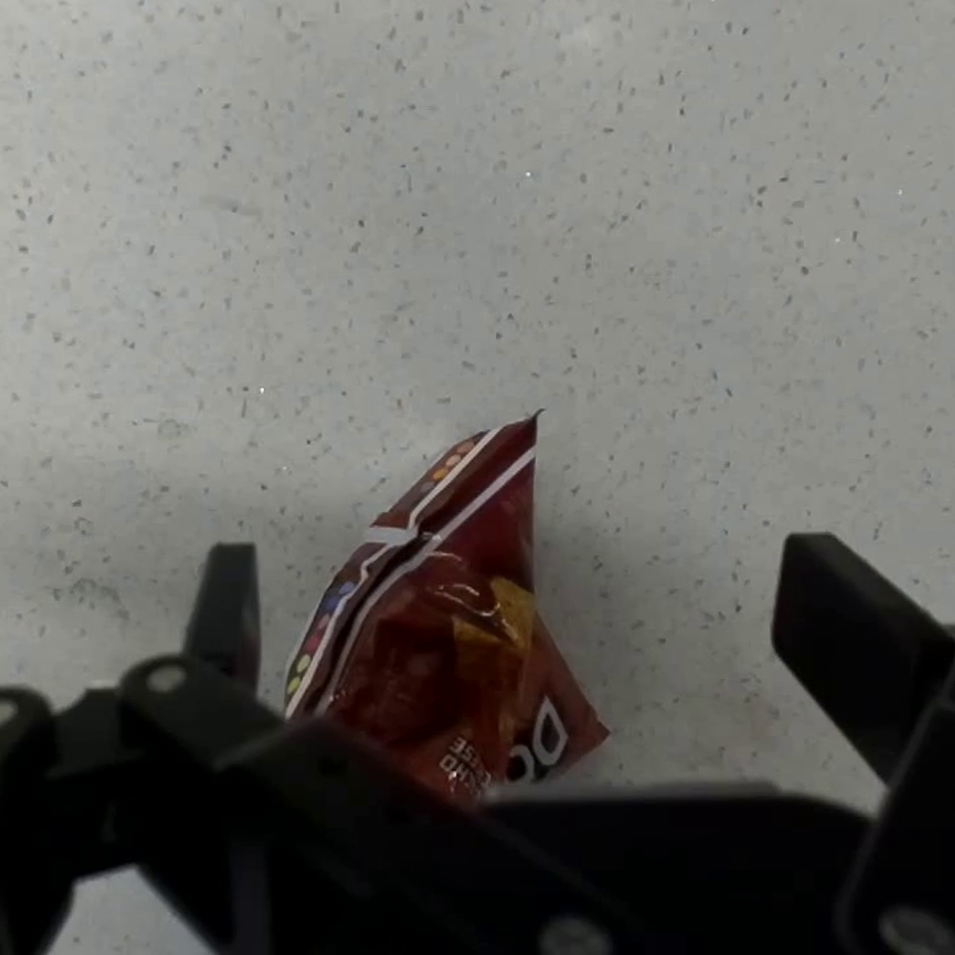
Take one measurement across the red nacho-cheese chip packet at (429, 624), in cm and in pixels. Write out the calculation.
Real size ≈ 6.9 cm
Edge pixels: (292, 656), (534, 601)
Size in pixels = √((534 - 292)² + (656 - 601)²) = 248 px
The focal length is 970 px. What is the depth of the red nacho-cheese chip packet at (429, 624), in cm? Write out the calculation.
Depth = focal length × real size / size in pixels = 970 × 6.9 / 248 = 27.0 cm
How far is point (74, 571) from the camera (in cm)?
31.6
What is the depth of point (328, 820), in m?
0.084
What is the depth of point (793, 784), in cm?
38.2
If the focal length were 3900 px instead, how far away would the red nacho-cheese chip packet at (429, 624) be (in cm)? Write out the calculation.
Depth = focal length × real size / size in pixels = 3900 × 6.9 / 248 = 108.5 cm
